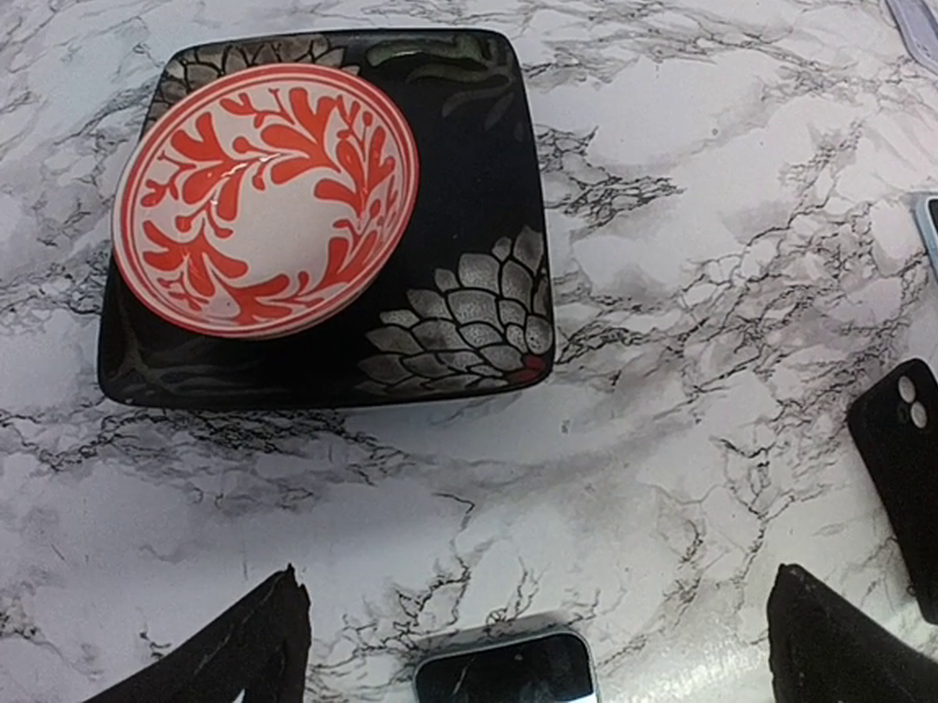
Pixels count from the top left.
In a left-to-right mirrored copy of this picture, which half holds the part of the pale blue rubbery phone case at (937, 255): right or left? Left
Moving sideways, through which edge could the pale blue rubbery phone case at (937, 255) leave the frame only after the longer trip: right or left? Left
